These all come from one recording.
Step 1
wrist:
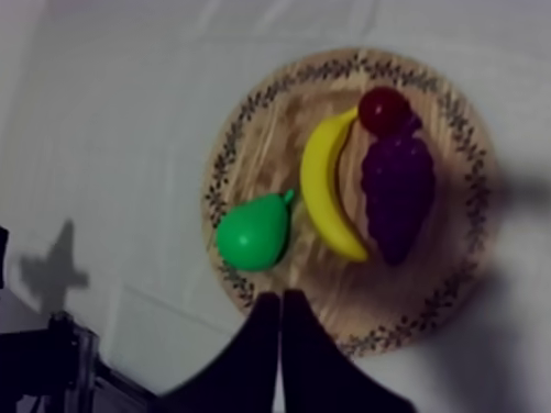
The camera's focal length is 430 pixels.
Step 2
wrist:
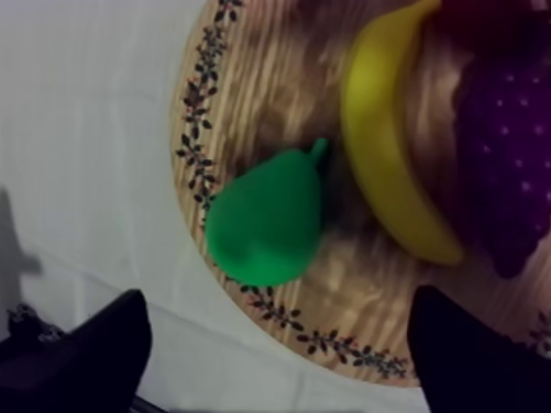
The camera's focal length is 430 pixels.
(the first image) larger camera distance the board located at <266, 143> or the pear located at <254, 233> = the board
